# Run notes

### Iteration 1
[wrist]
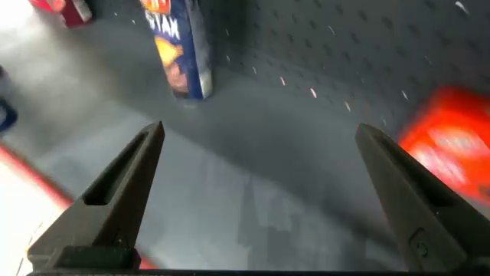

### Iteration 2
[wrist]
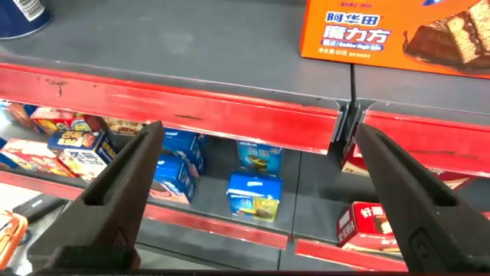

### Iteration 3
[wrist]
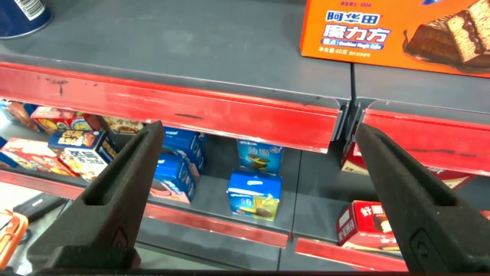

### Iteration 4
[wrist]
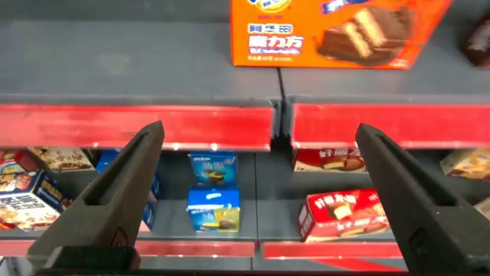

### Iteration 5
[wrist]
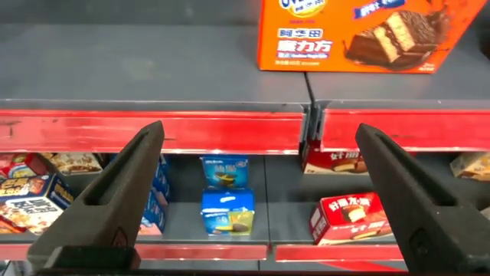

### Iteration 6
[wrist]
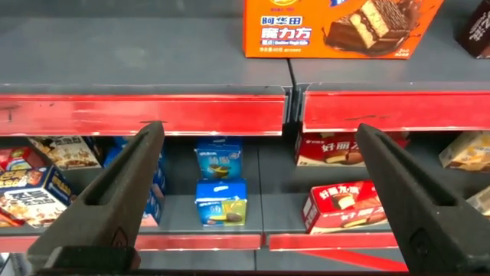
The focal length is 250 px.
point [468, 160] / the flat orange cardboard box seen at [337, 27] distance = 66.0 centimeters
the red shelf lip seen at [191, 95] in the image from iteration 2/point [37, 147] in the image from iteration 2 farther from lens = point [37, 147] in the image from iteration 2
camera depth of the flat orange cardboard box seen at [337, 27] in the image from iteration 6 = 24.2 centimeters
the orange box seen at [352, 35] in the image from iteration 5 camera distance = 22.3 centimeters
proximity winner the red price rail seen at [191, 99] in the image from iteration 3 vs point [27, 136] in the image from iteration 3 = the red price rail seen at [191, 99] in the image from iteration 3
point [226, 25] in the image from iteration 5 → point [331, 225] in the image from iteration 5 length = 39.5 centimeters
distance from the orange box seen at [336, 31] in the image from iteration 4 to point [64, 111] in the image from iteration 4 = 25.5 centimeters
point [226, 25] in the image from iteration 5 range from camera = 31.3 centimeters
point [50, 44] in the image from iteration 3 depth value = 26.6 centimeters
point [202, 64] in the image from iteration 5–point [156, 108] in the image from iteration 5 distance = 7.2 centimeters
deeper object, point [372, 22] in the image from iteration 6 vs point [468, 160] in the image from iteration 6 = point [468, 160] in the image from iteration 6
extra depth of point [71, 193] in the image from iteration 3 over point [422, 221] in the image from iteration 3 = 58.9 centimeters
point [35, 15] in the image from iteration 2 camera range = 27.7 centimeters
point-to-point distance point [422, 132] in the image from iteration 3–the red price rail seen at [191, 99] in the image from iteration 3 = 18.9 centimeters
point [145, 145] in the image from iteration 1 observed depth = 10.1 centimeters
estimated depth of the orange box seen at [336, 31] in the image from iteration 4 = 22.5 centimeters
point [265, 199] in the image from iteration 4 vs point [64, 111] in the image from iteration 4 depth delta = 39.3 centimeters
